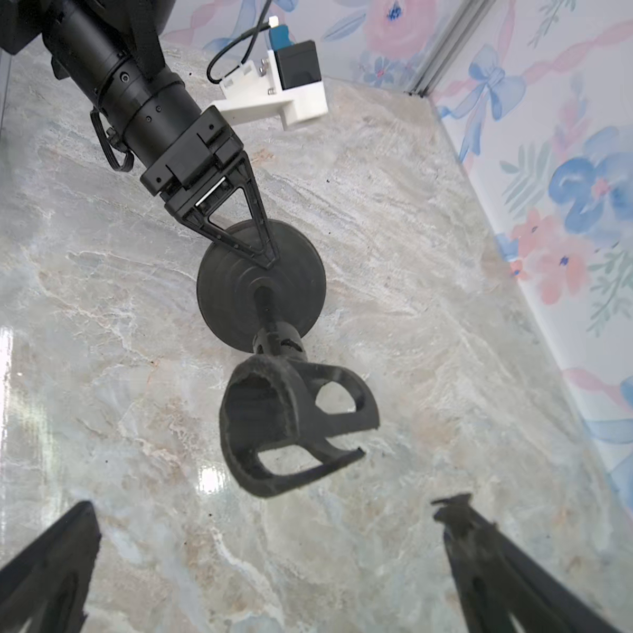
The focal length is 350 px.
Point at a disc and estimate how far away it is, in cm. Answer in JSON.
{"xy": [230, 278], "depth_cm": 29.2}
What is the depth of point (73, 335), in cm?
33.5
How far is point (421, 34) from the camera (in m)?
0.68
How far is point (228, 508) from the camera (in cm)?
31.9
